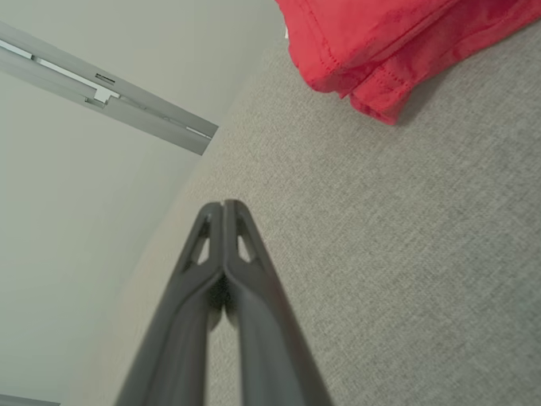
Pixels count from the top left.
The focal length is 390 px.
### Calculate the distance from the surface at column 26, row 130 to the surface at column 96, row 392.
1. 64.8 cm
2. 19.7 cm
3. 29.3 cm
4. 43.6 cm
4

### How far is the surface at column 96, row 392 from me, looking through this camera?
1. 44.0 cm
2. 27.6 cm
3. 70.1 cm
1

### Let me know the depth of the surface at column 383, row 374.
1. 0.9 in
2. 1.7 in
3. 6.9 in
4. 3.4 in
3

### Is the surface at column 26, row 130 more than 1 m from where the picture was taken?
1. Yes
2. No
2

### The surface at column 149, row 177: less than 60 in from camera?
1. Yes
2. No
1

